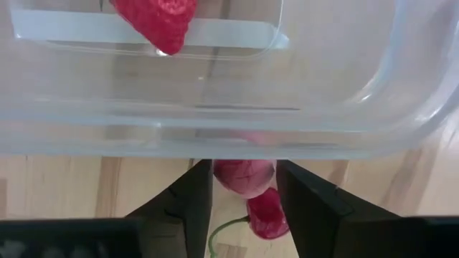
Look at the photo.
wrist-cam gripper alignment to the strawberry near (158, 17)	left: 3.5 cm / up: 6.3 cm
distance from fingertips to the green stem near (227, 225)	4.5 cm
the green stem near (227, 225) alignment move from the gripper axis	left: 1.1 cm / down: 4.3 cm
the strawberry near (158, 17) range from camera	8.1 cm
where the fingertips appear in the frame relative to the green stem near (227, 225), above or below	above
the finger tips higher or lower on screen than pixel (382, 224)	higher
